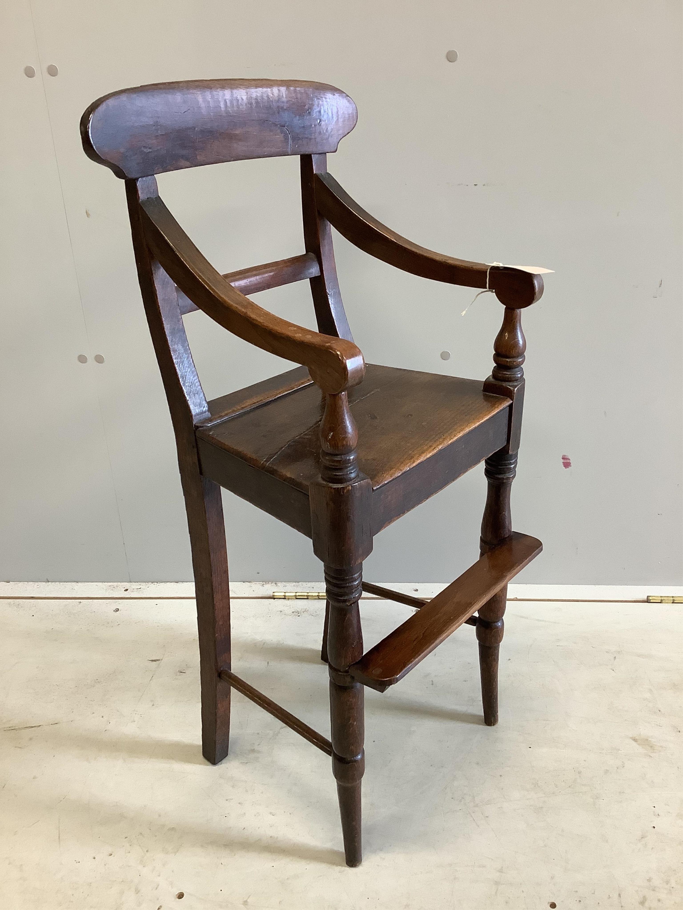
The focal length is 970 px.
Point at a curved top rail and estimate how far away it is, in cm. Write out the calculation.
Pixel: (214, 123)
Endpoints: (83, 134), (356, 112)
Span in the image = sqrt((356 - 83)^2 + (134 - 112)^2) = 274 px
Actual span ≈ 35.1 cm
Distance from the camera = focal length * actual span / span in the image = 970 * 35.1 / 274 = 124.3 cm
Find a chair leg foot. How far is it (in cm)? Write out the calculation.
Pixel: (210, 612)
Endpoints: (205, 479), (219, 760)
Span in the image = sqrt((219 - 205)^2 + (760 - 479)^2) = 281 px
Actual span ≈ 41.5 cm
Distance from the camera = focal length * actual span / span in the image = 970 * 41.5 / 281 = 143.3 cm
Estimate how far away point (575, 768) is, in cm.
152.4
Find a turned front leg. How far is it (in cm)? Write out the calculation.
Pixel: (342, 600)
Endpoints: (335, 396), (350, 862)
Span in the image = sqrt((350 - 335)^2 + (862 - 396)^2) = 466 px
Actual span ≈ 56.1 cm
Distance from the camera = focal length * actual span / span in the image = 970 * 56.1 / 466 = 116.8 cm
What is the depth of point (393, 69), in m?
1.552
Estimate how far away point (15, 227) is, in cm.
169.9
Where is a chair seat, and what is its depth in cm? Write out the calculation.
Pixel: (388, 435)
Endpoints: (199, 443), (505, 427)
Span in the image = sqrt((505 - 199)^2 + (443 - 427)^2) = 306 px
Actual span ≈ 41.0 cm
Distance from the camera = focal length * actual span / span in the image = 970 * 41.0 / 306 = 130.0 cm
